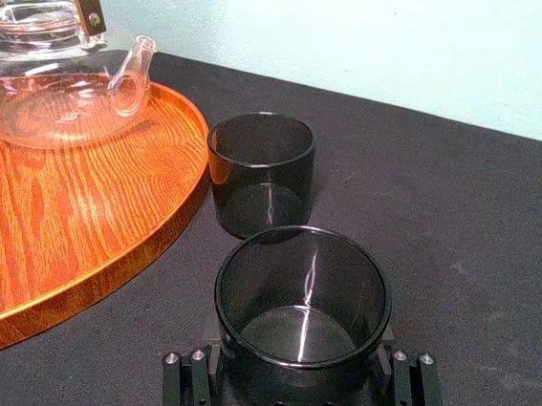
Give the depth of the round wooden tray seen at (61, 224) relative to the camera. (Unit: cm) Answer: 24.9 centimeters
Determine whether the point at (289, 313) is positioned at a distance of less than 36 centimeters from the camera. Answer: Yes
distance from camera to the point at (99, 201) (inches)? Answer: 10.5 inches
